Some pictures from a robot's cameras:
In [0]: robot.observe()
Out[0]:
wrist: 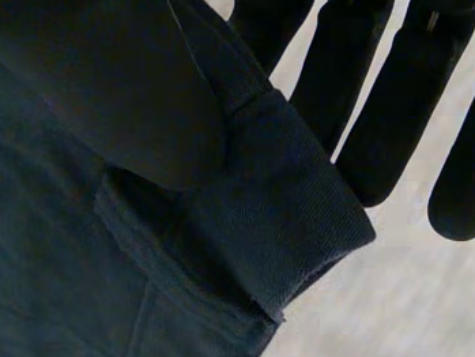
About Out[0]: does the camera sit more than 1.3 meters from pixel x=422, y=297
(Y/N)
N.
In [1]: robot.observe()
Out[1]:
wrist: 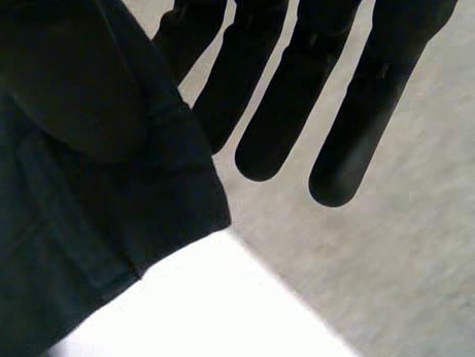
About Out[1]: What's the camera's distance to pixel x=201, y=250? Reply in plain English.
Close to 0.699 meters.
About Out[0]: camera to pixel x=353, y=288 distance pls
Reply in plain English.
Close to 0.602 meters.
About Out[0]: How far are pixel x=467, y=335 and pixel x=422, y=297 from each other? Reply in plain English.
That's roughly 0.066 meters.
